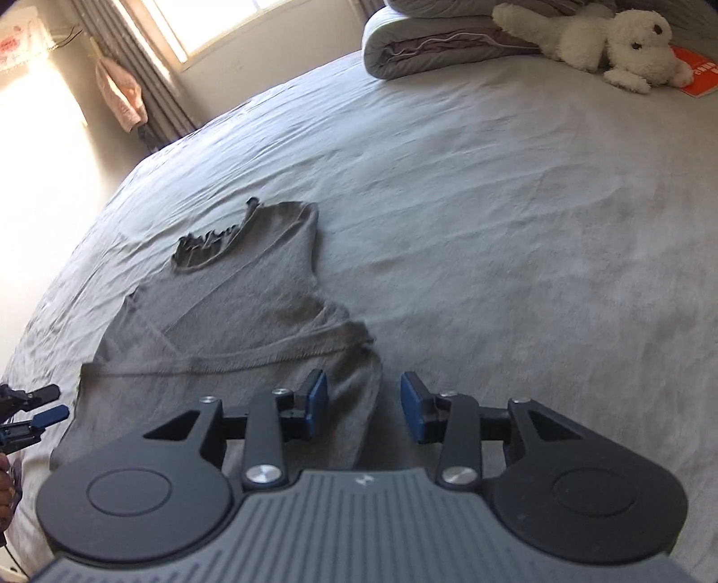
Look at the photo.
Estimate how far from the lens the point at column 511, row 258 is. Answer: Roughly 19.7 cm from the viewpoint.
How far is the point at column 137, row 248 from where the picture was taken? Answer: It's about 52.9 cm away.
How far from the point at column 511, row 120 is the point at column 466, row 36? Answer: Looks like 36.9 cm.
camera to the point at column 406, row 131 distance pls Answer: Roughly 37.5 cm from the viewpoint.
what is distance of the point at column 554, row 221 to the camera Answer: Approximately 20.3 cm.
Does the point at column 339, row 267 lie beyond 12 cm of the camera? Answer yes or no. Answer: Yes
